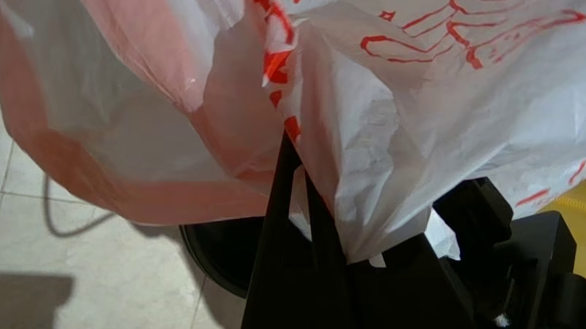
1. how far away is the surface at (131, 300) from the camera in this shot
~71.8 centimeters
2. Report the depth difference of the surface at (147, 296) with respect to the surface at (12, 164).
~12.8 centimeters
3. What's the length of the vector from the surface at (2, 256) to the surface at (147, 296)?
~21.1 centimeters
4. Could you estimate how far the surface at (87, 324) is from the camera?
~69.6 centimeters
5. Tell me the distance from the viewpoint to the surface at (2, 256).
~62.0 centimeters
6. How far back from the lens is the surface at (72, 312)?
~68.1 centimeters
